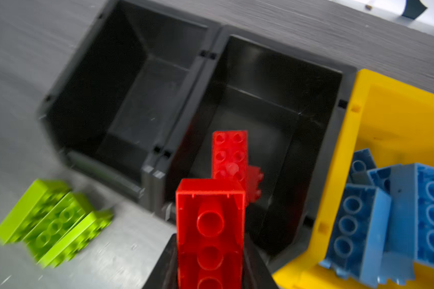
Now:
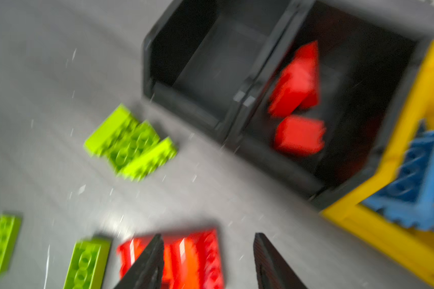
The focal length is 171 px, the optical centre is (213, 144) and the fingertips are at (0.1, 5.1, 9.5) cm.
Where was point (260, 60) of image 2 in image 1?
[168, 125]
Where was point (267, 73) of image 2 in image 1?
[176, 138]
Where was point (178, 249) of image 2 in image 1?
out of view
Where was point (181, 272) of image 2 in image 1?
out of view
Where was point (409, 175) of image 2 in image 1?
[353, 232]
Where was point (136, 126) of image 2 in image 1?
[61, 197]
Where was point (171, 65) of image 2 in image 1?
[90, 122]
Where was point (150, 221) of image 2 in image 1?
out of view
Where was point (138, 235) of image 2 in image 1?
out of view
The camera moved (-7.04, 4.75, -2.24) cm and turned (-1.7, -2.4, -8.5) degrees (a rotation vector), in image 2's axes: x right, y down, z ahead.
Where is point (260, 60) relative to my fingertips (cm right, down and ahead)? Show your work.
Match in image 1: (168, 125)
Lens distortion: small
With the camera's turn undone = (168, 125) rotated by (1.7, 2.4, 8.5) degrees = (179, 114)
Disparity in x = 179 - 260 = -81 px
Pixels from centre = 179 - 213 = -34 px
Depth = (focal length · move right - pixels from centre · move ahead) / disparity = (171 · (-7.04) - (-34) · (-2.24)) / (-81) = (-1203.84 - 76.16) / (-81) = -1280 / (-81) = 15.8 cm
Right of the camera ≈ 4.4 cm
Down from the camera ≈ -7.2 cm
Offset = (right, down, depth) - fingertips = (4.4, -7.2, 15.8) - (0.1, 5.1, 9.5) = (4.3, -12.3, 6.3) cm
Between the fingers? no
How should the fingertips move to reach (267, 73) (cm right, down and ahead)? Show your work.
Match in image 1: (176, 138)
Lens distortion: small
With the camera's turn undone = (176, 138) rotated by (1.7, 2.4, 8.5) degrees = (185, 128)
Disparity in x = 185 - 267 = -82 px
Pixels from centre = 185 - 213 = -28 px
Depth = (focal length · move right - pixels from centre · move ahead) / disparity = (171 · (-7.04) - (-28) · (-2.24)) / (-82) = (-1203.84 - 62.72) / (-82) = -1266.56 / (-82) = 15.4 cm
Right of the camera ≈ 4.9 cm
Down from the camera ≈ -6.0 cm
Offset = (right, down, depth) - fingertips = (4.9, -6.0, 15.4) - (0.1, 5.1, 9.5) = (4.8, -11.1, 5.9) cm
Between the fingers? no
